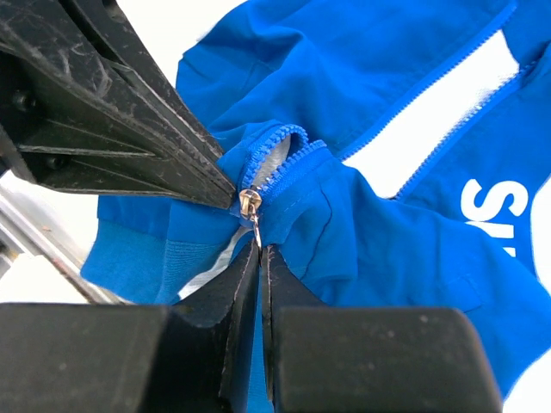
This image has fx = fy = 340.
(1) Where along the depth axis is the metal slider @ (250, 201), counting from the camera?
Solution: 14.6 cm
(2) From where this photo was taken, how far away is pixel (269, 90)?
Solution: 21.0 cm
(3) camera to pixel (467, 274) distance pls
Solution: 20.5 cm
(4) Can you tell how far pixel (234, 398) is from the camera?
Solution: 7.3 cm
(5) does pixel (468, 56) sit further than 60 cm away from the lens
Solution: nope
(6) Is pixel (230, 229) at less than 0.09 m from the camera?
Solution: nope
